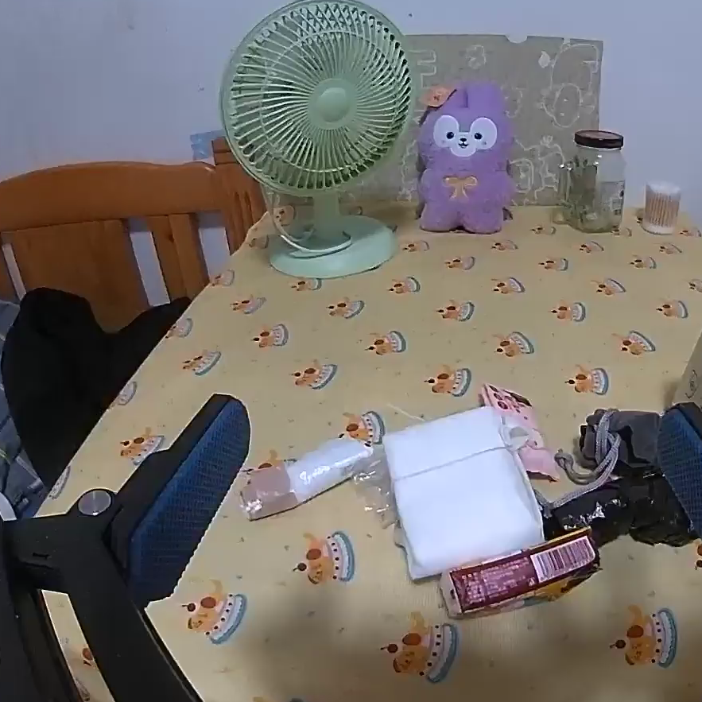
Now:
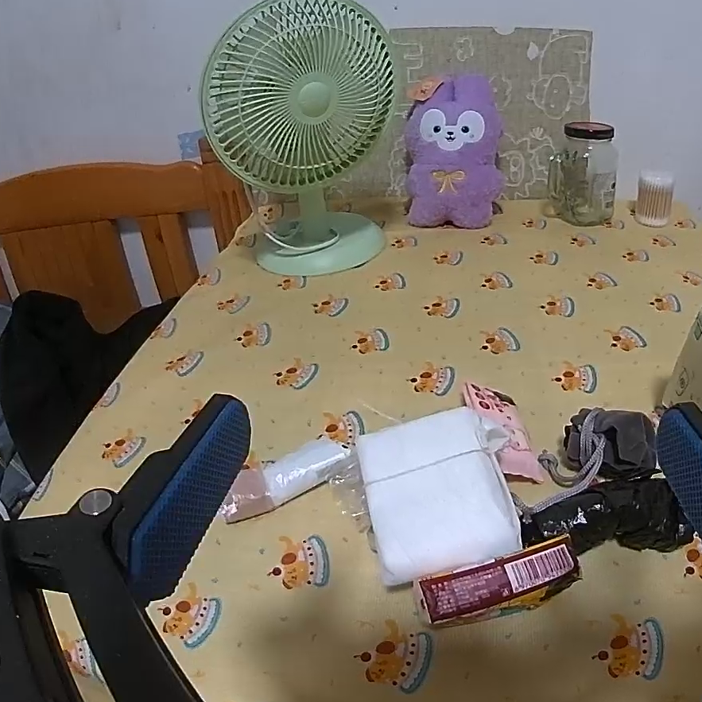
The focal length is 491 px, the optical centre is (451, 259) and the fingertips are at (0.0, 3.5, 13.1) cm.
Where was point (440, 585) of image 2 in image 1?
[470, 575]
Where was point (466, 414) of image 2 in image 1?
[489, 413]
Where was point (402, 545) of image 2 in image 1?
[430, 539]
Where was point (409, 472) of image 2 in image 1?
[435, 469]
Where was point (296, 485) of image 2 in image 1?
[320, 482]
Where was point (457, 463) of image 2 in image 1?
[481, 459]
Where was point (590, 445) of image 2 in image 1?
[605, 444]
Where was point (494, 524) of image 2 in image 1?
[518, 518]
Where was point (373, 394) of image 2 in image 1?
[391, 395]
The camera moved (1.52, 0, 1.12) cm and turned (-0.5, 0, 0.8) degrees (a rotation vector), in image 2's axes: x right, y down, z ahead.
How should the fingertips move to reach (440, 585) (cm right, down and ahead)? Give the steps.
Match in image 1: (470, 575)
Lens distortion: too large to triangulate
Depth by eye ≈ 17.8 cm
Right of the camera ≈ -0.5 cm
Down from the camera ≈ 14.1 cm
From the fingertips = (right, down, depth) − fingertips = (-0.5, 14.1, 17.8) − (0.0, 3.5, 13.1) = (-0.5, 10.6, 4.7) cm
If I closed now, would that point be between the fingertips? no
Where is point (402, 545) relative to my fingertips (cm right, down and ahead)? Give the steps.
Match in image 1: (430, 539)
Lens distortion: too large to triangulate
Depth by eye ≈ 20.7 cm
Right of the camera ≈ -2.4 cm
Down from the camera ≈ 13.8 cm
From the fingertips = (right, down, depth) − fingertips = (-2.4, 13.8, 20.7) − (0.0, 3.5, 13.1) = (-2.4, 10.3, 7.6) cm
If I closed now, would that point be between the fingertips? no
